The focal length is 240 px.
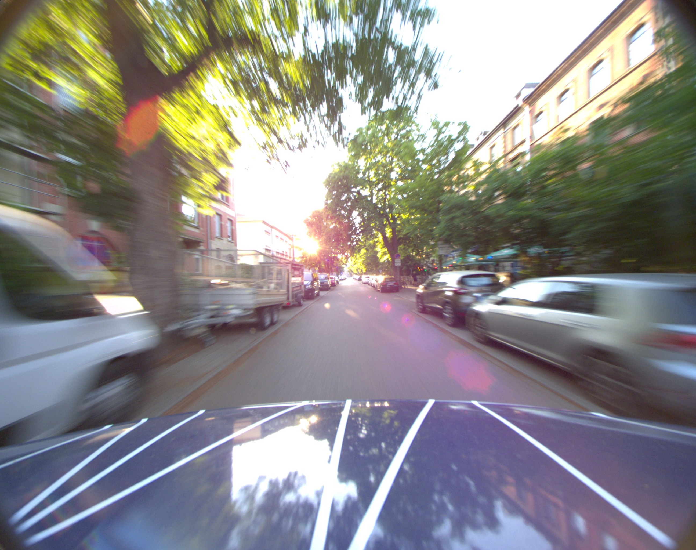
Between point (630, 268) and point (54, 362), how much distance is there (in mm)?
14082

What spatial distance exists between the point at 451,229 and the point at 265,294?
7951 millimetres

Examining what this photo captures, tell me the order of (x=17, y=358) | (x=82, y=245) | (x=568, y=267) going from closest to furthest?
(x=17, y=358), (x=82, y=245), (x=568, y=267)

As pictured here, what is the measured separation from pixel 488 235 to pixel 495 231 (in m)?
1.50

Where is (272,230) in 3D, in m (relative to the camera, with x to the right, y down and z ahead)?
(-12.16, -7.40, 38.67)

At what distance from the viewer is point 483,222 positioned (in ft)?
32.7

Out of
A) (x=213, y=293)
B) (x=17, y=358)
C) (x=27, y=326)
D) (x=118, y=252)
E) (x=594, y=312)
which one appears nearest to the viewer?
(x=17, y=358)

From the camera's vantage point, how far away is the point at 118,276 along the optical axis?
4.23m

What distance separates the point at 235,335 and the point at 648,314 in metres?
7.89

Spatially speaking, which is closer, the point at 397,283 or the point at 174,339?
the point at 174,339

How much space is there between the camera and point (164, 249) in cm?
468

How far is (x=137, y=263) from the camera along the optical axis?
4389 mm

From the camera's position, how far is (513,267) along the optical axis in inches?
888

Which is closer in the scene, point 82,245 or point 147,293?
point 82,245

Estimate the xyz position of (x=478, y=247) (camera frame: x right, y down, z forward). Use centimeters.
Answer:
(592, -136, 1118)

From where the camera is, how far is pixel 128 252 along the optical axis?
431cm

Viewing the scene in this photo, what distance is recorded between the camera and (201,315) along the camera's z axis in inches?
206

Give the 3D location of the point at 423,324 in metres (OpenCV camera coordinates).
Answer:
(2.47, 1.55, 8.16)

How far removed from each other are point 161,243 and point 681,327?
7058 millimetres

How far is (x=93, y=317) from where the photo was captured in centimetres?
205

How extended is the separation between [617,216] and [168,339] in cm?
1072

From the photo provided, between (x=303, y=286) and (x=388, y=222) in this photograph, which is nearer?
(x=303, y=286)

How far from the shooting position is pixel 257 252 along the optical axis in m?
34.4
